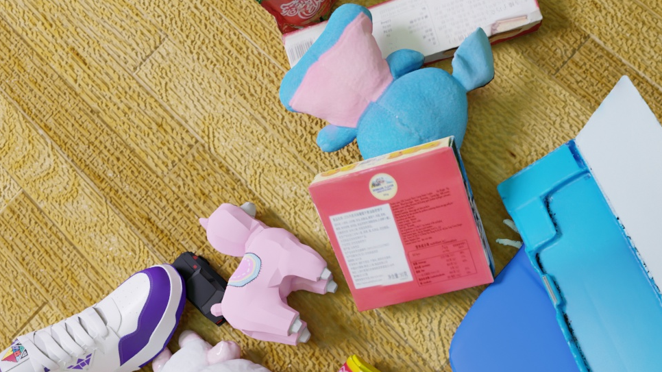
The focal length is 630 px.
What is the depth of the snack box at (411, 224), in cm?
60.8
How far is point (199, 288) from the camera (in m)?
0.657
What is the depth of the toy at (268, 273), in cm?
64.8
